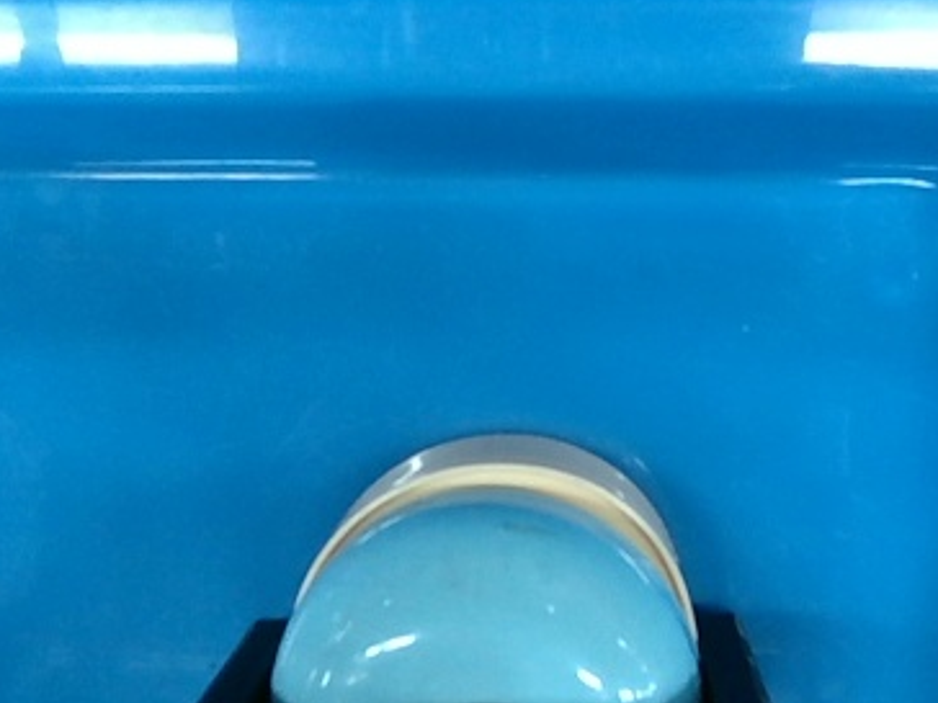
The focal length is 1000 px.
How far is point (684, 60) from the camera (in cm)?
11.3
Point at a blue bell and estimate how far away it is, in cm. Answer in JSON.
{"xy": [493, 665], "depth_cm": 11.7}
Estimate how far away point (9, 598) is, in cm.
16.5
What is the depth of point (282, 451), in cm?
15.6
